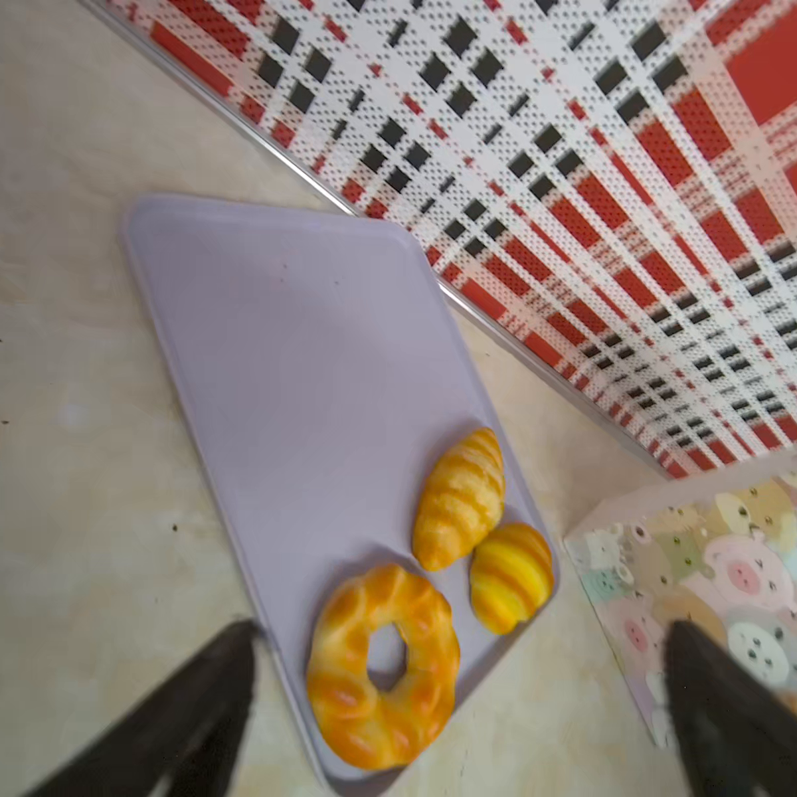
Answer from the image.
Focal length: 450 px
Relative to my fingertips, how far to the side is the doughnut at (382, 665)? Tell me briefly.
Something like 4.8 cm left.
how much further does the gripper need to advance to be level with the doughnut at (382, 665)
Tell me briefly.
Close to 12.5 cm.
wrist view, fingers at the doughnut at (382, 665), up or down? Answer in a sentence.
Go down.
